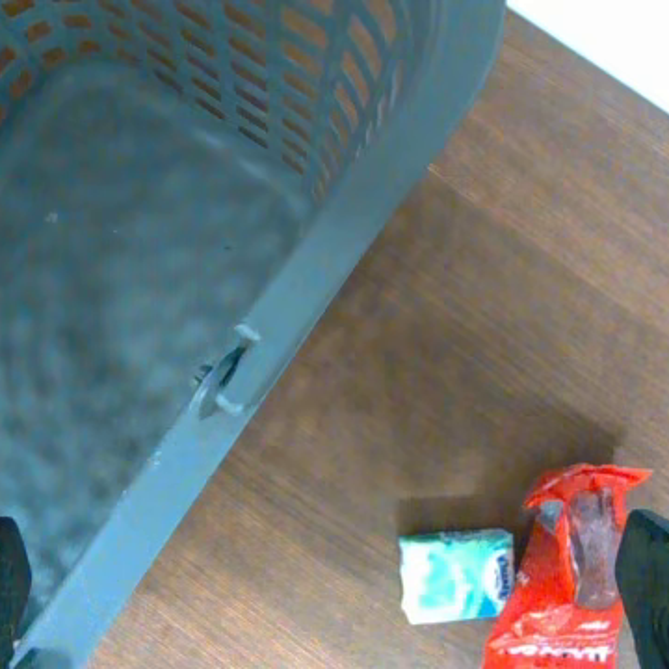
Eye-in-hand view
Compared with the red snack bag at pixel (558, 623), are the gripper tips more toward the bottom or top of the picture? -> top
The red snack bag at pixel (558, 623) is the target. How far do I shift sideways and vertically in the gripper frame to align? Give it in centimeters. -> 14.2 cm to the right and 24.8 cm down
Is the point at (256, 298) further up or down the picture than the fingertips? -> up
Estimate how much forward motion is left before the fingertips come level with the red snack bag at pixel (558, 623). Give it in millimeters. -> 182 mm
